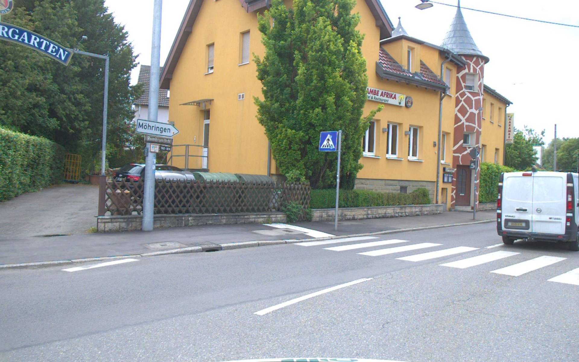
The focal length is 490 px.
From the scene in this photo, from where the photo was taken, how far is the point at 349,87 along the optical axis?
637 inches

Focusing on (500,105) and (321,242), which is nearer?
(321,242)

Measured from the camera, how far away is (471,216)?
77.6 feet

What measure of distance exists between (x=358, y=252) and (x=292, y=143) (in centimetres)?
638

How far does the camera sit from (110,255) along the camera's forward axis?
9.42 m

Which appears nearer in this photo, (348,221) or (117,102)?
(348,221)

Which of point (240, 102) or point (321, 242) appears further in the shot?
point (240, 102)

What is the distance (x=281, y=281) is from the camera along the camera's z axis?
763cm

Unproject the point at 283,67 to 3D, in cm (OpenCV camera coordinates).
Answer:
(-39, -363, 1681)

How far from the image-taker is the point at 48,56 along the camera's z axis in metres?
10.7

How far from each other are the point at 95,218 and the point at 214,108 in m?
9.15

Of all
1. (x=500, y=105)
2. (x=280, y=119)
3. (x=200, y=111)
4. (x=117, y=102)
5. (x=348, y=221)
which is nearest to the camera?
(x=280, y=119)

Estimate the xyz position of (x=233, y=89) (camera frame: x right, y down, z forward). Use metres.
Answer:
(-2.56, -3.58, 20.63)

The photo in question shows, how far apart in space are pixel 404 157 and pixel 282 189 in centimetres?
907

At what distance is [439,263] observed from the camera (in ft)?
32.6

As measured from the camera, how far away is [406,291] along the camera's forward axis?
284 inches

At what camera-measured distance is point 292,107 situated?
1651cm

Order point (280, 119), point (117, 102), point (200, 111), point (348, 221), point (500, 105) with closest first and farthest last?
1. point (280, 119)
2. point (348, 221)
3. point (200, 111)
4. point (117, 102)
5. point (500, 105)

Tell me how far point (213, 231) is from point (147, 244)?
2.34 meters

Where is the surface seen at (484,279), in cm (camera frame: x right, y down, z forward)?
(323, 164, 827)

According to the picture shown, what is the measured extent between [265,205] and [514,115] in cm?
3356

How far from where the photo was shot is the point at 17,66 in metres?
21.6

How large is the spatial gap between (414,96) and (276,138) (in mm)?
9208
